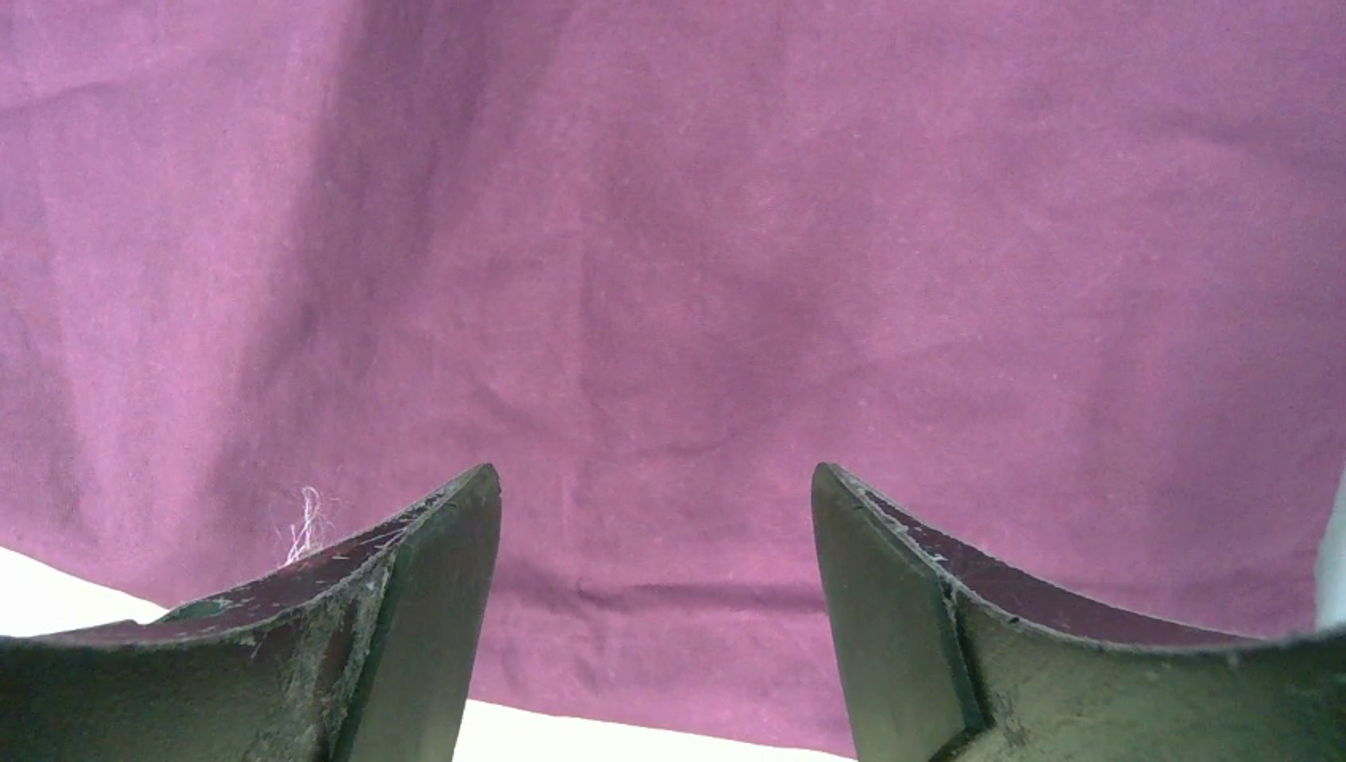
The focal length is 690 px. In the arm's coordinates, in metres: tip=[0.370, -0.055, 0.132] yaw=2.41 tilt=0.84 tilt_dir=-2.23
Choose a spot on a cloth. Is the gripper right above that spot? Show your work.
Cloth: at (651, 253)
Going straight down, the gripper lands at: (685, 430)
Gap right in the image ≈ -0.013 m
Gap up in the image ≈ 0.067 m
Image right, in the arm's axes = (cos(yaw), sin(yaw)) = (cos(2.41), sin(2.41)) = (-0.744, 0.668)
Image up, in the arm's axes = (-sin(yaw), cos(yaw)) = (-0.668, -0.744)
Move = gap right × image right + gap up × image up = -0.013 × (-0.744, 0.668) + 0.067 × (-0.668, -0.744) = (-0.035, -0.059) m
Goal = tip + move = (0.370, -0.055) + (-0.035, -0.059) = (0.335, -0.114) m
Distance to move = √((-0.035)² + (-0.059)²) = 0.069 m
Lined up (within 0.02 m)? 0.069 ≥ 0.02, so no
